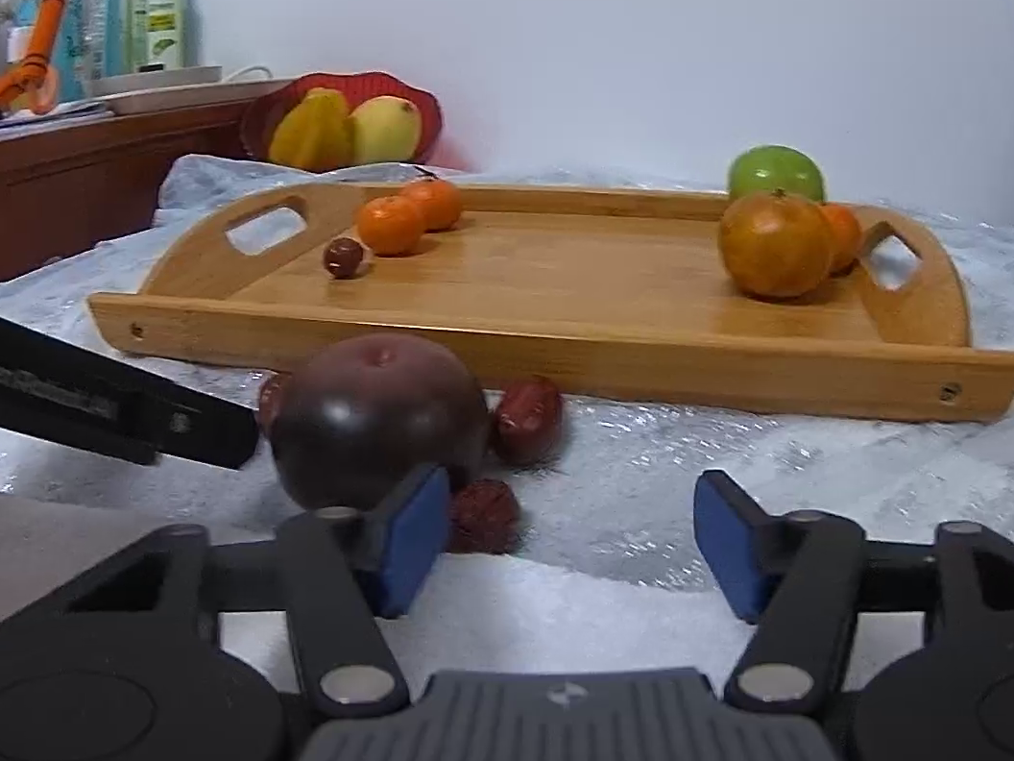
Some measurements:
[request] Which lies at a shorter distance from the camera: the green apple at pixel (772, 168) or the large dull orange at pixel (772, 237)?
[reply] the large dull orange
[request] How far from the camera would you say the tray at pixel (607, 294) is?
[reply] 326 mm
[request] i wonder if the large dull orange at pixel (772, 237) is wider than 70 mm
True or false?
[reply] false
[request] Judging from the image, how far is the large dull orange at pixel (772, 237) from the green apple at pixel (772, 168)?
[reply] 95 mm
